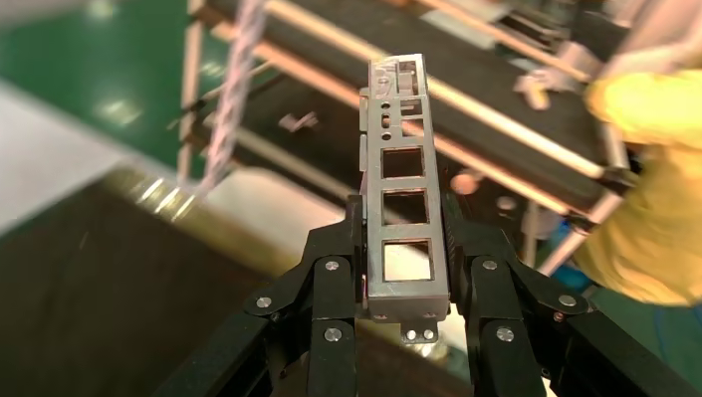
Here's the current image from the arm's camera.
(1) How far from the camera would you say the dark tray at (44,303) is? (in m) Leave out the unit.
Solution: 0.395
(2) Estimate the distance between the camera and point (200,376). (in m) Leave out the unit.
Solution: 0.087
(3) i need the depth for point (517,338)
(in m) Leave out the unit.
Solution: 0.092
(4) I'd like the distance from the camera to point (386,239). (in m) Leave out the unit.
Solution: 0.145
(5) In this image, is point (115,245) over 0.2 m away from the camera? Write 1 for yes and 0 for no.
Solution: 1
